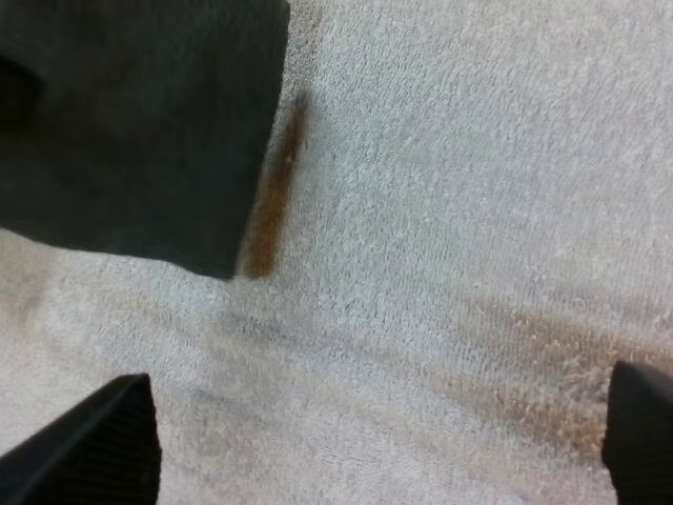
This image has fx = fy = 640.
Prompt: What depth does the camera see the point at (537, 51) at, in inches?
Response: 12.0in

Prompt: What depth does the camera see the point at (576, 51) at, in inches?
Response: 11.6in

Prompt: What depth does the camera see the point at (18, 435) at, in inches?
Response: 16.5in

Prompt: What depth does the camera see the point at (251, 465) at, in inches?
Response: 13.3in

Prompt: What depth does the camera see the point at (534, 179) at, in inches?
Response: 11.6in

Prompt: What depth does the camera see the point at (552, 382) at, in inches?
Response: 11.0in

